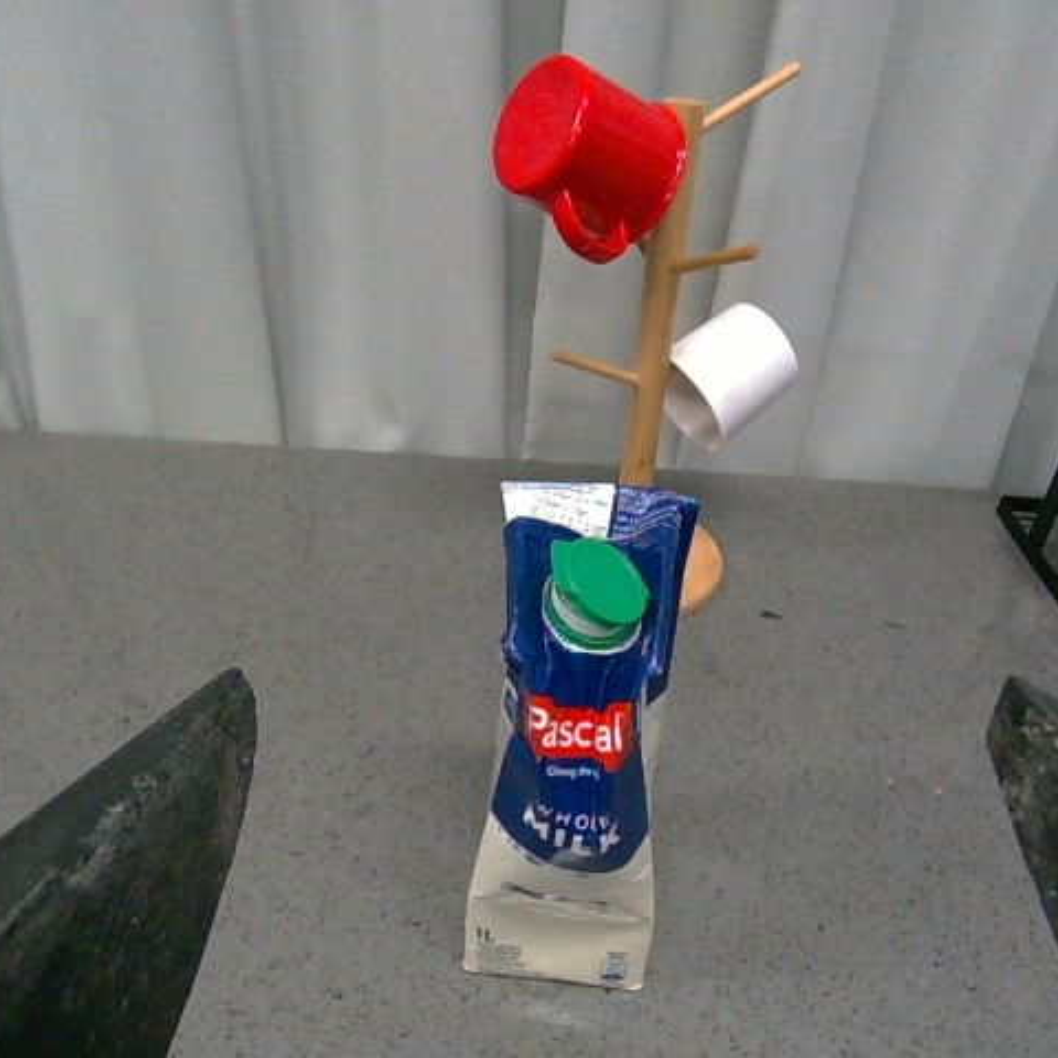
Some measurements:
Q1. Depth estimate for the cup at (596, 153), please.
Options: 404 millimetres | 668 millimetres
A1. 404 millimetres

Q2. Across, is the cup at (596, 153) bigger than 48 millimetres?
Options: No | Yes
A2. Yes

